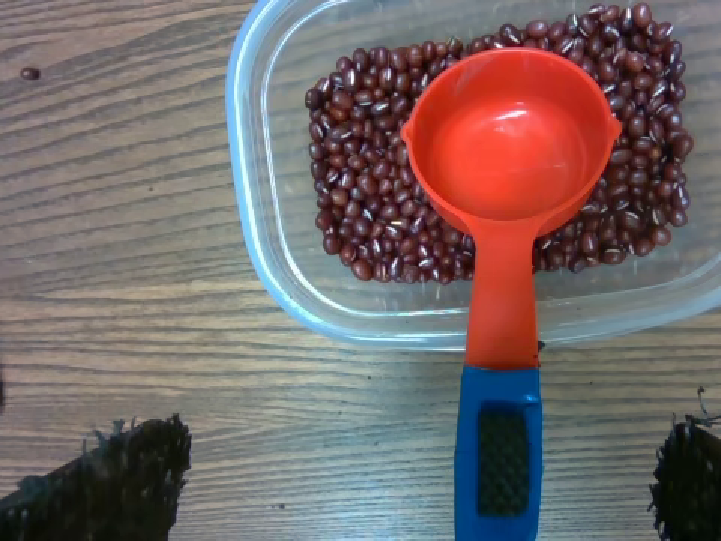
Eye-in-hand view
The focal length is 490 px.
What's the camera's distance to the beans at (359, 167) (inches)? approx. 7.0 inches
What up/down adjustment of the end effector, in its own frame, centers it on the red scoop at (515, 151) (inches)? up 1.5 inches
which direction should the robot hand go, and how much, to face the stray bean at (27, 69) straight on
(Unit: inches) left 7.5 inches; up 2.4 inches
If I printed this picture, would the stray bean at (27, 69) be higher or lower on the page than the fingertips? higher
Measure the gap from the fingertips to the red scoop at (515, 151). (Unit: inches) approx. 4.3 inches
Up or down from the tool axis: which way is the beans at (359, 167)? up
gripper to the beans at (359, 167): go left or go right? left
